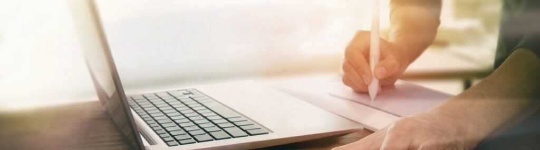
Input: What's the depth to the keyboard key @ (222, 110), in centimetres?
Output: Looks like 102.9 centimetres.
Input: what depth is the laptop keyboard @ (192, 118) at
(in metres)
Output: The laptop keyboard @ (192, 118) sits about 0.979 metres away.
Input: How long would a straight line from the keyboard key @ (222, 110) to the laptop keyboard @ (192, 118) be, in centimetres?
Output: Straight line: 6.1 centimetres.
